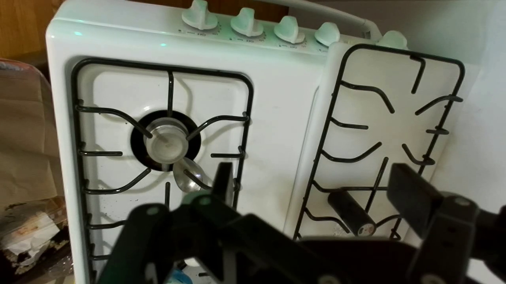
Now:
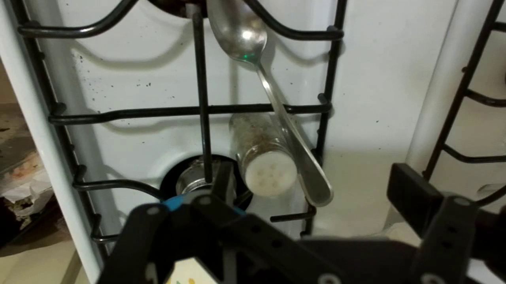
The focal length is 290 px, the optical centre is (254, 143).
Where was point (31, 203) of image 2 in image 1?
[29, 255]
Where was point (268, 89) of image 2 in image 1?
hidden
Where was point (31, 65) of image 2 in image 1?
[79, 197]
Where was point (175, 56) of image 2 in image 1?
[153, 187]
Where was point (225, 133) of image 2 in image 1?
hidden
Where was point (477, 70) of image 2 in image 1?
[310, 199]
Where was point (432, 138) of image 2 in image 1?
[292, 230]
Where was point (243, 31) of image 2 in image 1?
[189, 183]
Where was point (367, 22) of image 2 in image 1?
[253, 177]
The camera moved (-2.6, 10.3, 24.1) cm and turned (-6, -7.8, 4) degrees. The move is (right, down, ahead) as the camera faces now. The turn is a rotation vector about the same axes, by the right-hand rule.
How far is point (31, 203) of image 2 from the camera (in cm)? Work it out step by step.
Match in image 1: (29, 255)
Lens distortion: small
Corrected for the turn = (29, 255) rotated by (6, 7.8, -4) degrees = (99, 226)
Shift in x = 99 - 31 = 68 px
Pixels from centre = 99 - 254 = -155 px
Depth = (focal length * move right - pixels from centre * move ahead) / shift = (290 * (-2.6) - (-155) * 24.1) / 68 = (-754 - (-3735.5)) / 68 = 2981.5 / 68 = 43.8 cm
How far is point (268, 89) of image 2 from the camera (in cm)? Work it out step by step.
Match in image 1: hidden, so can't triangulate
Estimated depth ≈ 24.5 cm
